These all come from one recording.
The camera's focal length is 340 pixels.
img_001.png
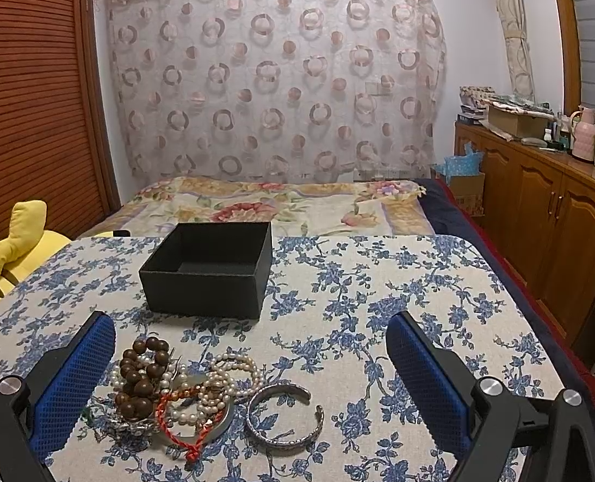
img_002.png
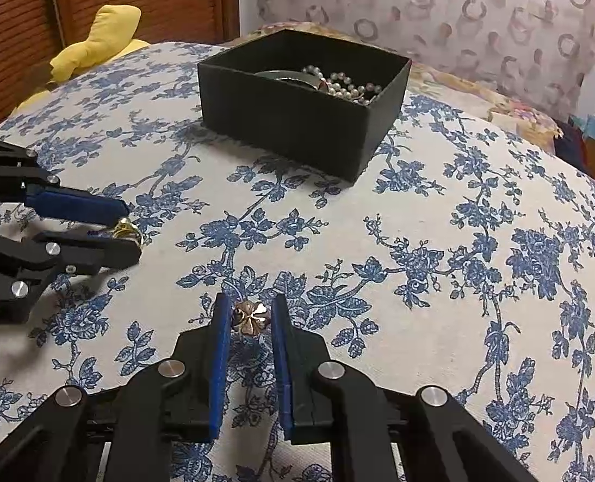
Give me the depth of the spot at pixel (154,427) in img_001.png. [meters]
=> That's 0.21 meters.
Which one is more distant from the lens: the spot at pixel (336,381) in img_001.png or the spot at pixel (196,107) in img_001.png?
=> That would be the spot at pixel (196,107) in img_001.png.
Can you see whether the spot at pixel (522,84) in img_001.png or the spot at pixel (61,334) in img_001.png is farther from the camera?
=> The spot at pixel (522,84) in img_001.png, I'd say.
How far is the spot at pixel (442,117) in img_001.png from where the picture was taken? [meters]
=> It's 2.07 meters away.
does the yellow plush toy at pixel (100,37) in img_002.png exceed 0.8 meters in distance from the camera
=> Nope.
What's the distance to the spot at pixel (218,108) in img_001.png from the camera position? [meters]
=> That's 2.06 meters.
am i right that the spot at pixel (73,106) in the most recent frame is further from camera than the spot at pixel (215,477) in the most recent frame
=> Yep.
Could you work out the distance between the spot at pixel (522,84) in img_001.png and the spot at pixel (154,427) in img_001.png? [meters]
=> Roughly 2.31 meters.
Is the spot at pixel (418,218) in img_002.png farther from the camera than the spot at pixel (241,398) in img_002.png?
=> Yep.
